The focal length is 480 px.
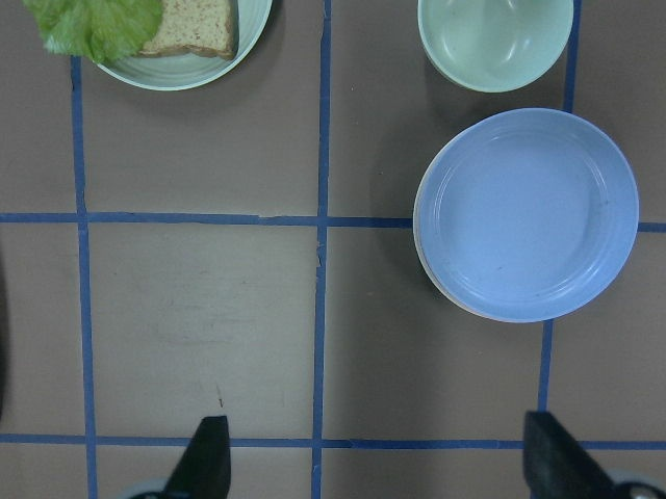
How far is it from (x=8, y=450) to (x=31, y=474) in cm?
3.6

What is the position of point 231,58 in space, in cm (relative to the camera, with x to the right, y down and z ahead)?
(-9.8, -18.1, 45.3)

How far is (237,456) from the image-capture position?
525 mm

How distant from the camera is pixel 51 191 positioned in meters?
0.48

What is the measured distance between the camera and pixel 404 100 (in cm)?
48.0

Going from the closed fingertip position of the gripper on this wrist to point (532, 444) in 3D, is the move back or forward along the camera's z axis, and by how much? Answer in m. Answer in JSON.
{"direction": "back", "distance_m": 0.021}

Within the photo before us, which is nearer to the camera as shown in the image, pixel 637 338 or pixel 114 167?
pixel 114 167

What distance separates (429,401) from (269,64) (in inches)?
15.21

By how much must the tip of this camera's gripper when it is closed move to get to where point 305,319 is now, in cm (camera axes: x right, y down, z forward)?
(-4.4, 1.4, 34.6)

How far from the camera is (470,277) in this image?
0.49 m

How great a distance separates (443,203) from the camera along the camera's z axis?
484mm

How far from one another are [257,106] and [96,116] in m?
0.16

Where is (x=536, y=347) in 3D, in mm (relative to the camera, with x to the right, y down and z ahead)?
(214, 103, 516)

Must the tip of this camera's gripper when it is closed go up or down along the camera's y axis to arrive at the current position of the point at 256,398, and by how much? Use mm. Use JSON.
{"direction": "down", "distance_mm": 100}

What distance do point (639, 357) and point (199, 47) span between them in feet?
1.80

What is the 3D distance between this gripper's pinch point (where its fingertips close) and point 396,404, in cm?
38.0

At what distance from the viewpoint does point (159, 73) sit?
46.1 cm

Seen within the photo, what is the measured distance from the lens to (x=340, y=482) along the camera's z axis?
20.89 inches

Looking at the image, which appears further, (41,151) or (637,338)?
(637,338)

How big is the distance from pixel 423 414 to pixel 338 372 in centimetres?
10.3

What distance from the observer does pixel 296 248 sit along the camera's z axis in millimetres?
497

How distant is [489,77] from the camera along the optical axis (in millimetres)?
462

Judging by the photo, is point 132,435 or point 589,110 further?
point 132,435

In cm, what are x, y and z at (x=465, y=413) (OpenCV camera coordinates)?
(14.1, 17.5, 52.3)

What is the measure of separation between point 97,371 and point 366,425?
0.960ft
